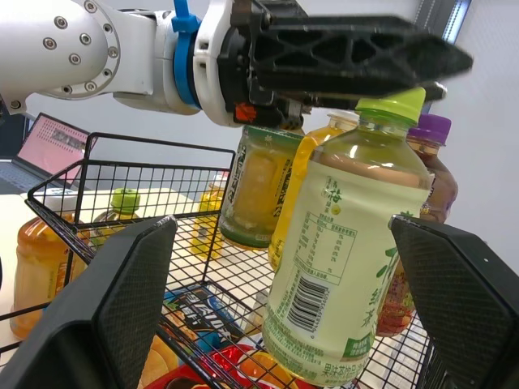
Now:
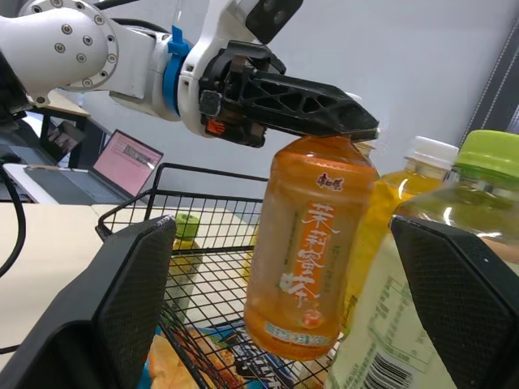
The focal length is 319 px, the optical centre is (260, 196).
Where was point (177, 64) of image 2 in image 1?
moved
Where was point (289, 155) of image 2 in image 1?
moved
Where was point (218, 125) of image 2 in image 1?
moved
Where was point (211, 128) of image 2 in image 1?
moved
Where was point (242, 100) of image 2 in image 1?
moved
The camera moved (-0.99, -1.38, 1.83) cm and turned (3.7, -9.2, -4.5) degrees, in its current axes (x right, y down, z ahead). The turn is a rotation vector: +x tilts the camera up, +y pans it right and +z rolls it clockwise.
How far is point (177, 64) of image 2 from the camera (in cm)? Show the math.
Same point in image 1: it moved, so can't triangulate
Depth ≈ 22.5 cm
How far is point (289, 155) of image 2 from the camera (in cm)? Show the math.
Same point in image 1: it moved, so can't triangulate
Depth ≈ 16.2 cm
